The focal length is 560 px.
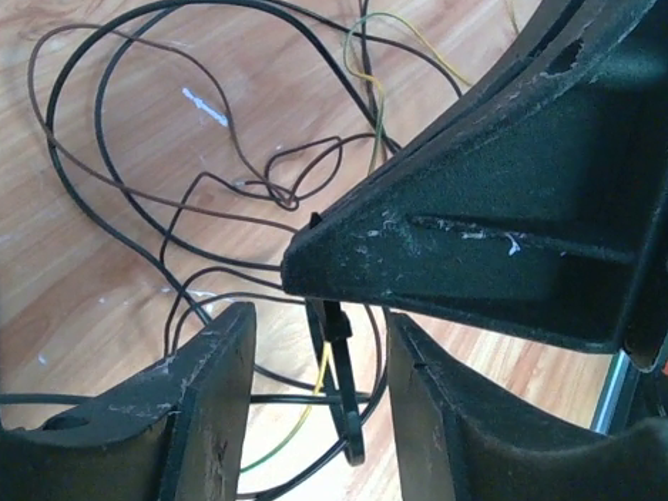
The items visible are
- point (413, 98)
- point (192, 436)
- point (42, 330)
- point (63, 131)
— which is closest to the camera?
point (192, 436)

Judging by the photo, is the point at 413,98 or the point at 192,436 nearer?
the point at 192,436

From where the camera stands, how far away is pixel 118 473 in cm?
5.1

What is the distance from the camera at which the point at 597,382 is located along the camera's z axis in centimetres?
37.4

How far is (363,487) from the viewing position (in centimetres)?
24.9

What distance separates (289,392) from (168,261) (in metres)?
0.077

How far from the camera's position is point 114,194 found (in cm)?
22.3

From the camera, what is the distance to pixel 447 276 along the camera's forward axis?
136mm

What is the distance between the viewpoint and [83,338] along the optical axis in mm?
201

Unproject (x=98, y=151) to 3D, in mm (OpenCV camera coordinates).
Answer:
(-96, -41, 225)

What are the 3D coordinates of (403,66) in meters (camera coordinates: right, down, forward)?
(0.044, -0.118, 0.355)

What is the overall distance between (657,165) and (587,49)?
0.028m

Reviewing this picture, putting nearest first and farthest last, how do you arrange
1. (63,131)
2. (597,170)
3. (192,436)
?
(192,436), (597,170), (63,131)

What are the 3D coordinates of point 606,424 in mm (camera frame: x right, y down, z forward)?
(178, 114, 365)

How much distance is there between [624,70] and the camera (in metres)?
0.109

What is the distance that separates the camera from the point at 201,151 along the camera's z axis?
252 mm

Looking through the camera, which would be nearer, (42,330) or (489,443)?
(489,443)

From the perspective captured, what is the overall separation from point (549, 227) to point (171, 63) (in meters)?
0.198

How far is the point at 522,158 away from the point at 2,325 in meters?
0.174

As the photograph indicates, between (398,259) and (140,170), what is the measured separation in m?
0.144

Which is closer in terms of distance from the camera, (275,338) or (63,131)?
(63,131)

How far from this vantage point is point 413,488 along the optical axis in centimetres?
9.7

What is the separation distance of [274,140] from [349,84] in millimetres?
71
